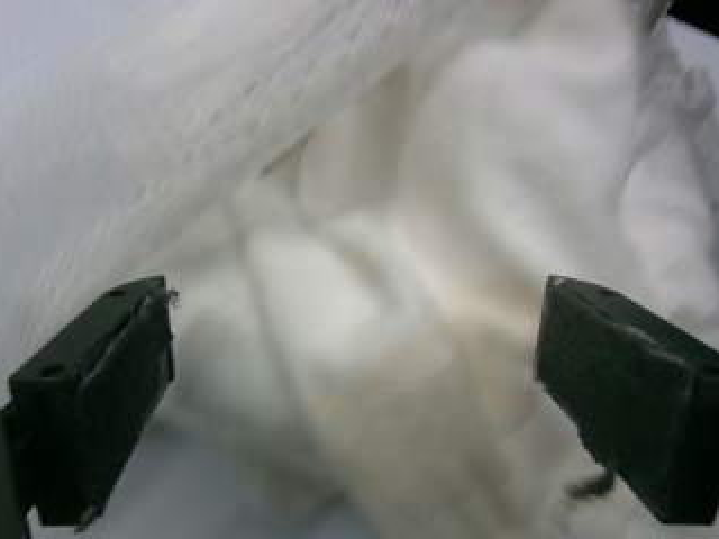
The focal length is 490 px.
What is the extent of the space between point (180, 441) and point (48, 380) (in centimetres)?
11.7

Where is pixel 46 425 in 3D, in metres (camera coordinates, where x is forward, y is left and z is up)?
(0.062, 0.043, -0.021)

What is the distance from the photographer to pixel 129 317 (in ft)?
0.263

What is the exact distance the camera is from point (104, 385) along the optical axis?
0.071 metres

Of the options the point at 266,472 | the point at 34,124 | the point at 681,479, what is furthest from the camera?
the point at 34,124

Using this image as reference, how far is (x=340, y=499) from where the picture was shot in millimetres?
168

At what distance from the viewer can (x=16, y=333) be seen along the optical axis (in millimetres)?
173

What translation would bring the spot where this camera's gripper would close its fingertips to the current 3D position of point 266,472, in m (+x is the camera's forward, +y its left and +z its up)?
(0.054, 0.032, -0.063)

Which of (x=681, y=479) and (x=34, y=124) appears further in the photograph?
(x=34, y=124)

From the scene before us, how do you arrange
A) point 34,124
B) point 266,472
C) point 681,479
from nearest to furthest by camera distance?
point 681,479 < point 266,472 < point 34,124

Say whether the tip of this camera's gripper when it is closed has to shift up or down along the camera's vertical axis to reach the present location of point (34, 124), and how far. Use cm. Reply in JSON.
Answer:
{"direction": "up", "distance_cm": 7.8}

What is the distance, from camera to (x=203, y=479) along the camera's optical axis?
6.38 inches

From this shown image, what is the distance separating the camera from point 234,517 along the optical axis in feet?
0.518

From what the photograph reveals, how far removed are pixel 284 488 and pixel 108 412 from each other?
0.357ft

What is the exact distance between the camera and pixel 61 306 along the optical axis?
0.181 m

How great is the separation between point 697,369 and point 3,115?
0.280 m

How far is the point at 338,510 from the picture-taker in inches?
6.52

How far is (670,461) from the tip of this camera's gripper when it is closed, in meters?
0.066

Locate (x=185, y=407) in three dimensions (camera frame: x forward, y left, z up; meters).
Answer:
(0.174, 0.064, -0.051)

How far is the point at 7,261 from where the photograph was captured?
18.6 centimetres

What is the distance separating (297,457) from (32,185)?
166mm

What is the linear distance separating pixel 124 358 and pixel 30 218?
16.2 cm

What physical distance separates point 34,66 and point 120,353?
0.803 feet

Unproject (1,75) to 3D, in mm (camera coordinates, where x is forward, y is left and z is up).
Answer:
(233, 184, 100)

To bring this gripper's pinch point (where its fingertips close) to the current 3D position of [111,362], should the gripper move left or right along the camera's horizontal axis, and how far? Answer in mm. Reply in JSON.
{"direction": "left", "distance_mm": 38}
